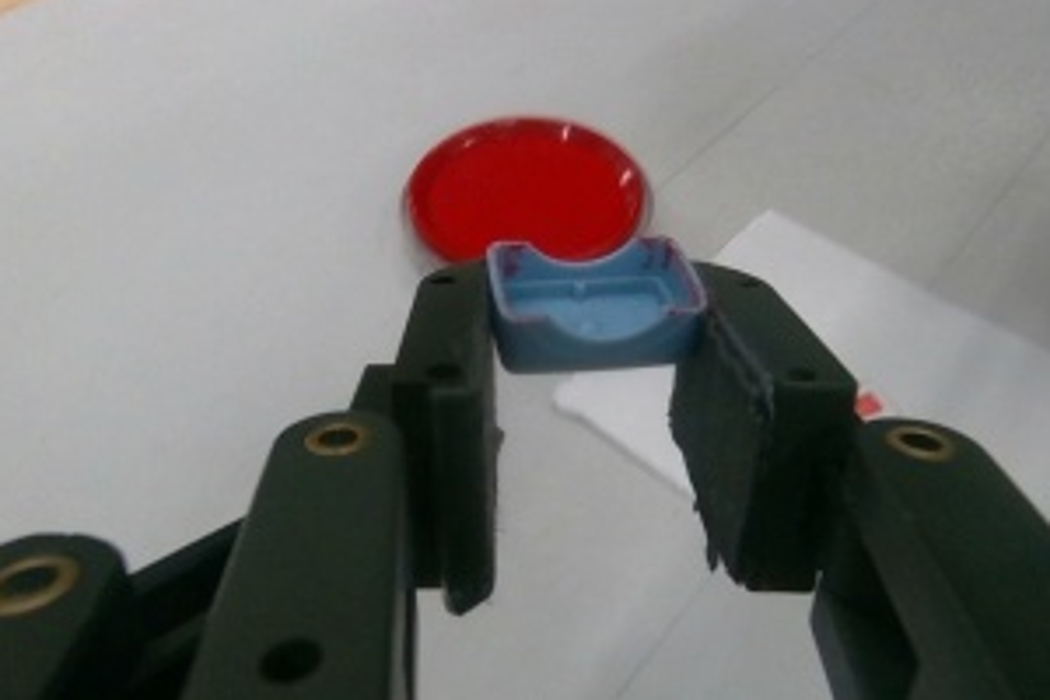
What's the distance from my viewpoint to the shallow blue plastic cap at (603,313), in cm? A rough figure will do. 9
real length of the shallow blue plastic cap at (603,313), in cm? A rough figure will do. 2
